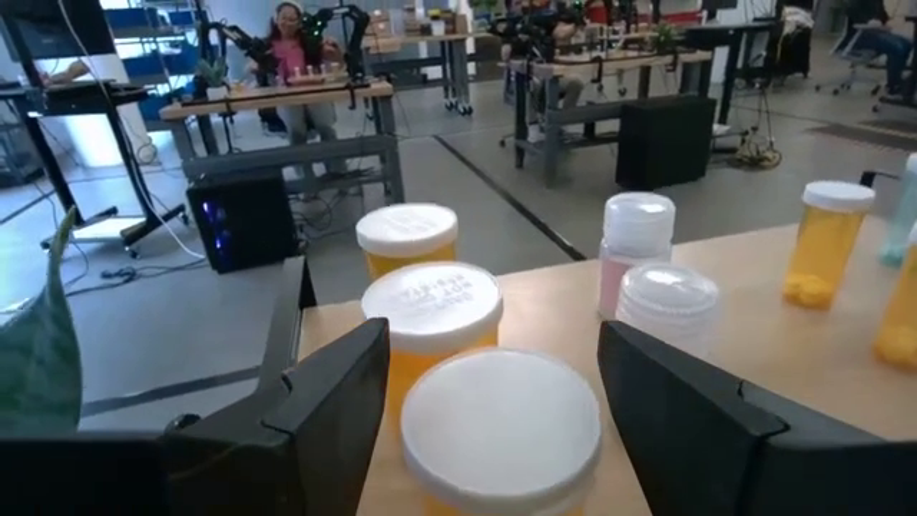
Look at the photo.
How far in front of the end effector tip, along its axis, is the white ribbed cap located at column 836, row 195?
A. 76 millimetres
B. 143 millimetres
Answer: B.
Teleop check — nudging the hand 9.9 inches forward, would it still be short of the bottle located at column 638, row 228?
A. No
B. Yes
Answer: A.
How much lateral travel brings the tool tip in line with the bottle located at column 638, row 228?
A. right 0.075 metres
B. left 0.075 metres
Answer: A.
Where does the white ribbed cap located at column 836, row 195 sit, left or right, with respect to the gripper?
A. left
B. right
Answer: B.
